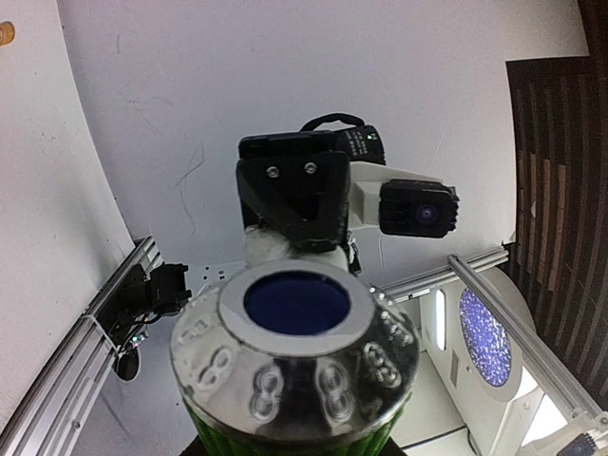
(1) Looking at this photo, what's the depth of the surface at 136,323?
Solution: Approx. 21.4 inches.
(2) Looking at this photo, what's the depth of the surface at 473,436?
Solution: Approx. 142.6 inches.
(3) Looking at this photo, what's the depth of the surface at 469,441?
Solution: Approx. 143.9 inches.
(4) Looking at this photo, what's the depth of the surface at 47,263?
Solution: Approx. 15.4 inches.
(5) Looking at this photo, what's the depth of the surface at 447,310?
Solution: Approx. 157.7 inches.
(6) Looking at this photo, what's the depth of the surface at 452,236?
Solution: Approx. 29.8 inches.
